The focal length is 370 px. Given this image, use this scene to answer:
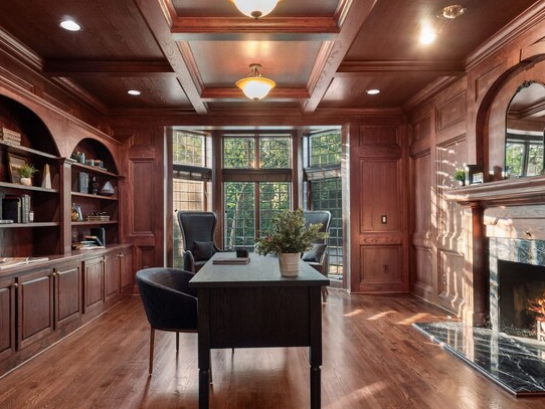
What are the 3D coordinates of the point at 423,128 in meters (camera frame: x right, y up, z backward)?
(2.21, 1.11, -5.53)

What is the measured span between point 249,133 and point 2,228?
13.6ft

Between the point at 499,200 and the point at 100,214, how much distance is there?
5.07 metres

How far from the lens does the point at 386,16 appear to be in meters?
3.27

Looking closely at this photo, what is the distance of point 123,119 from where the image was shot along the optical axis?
19.1 feet

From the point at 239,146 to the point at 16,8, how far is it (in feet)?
13.3

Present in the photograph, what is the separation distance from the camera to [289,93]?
5.19 m

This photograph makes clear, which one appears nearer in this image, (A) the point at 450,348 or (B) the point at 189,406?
(B) the point at 189,406

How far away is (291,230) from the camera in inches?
92.8

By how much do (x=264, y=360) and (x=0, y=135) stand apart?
2.99 meters

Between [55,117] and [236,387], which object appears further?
[55,117]

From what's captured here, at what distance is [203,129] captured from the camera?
6.11 meters

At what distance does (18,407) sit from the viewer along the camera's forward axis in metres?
2.26

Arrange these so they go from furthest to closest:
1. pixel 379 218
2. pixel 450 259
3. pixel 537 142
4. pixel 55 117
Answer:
1. pixel 379 218
2. pixel 450 259
3. pixel 55 117
4. pixel 537 142

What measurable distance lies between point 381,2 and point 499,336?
10.5 ft

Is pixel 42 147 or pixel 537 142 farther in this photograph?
pixel 42 147

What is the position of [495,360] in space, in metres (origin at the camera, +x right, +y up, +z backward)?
(1.76, -1.23, -2.95)

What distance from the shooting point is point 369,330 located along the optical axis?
3898 millimetres

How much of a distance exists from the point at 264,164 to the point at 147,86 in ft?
8.32

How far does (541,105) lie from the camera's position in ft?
10.6

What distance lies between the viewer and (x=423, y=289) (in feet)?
17.7

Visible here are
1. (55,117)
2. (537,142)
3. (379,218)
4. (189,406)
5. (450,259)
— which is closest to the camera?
(189,406)

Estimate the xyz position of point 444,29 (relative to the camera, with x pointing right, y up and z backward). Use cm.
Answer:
(160, 163, -356)
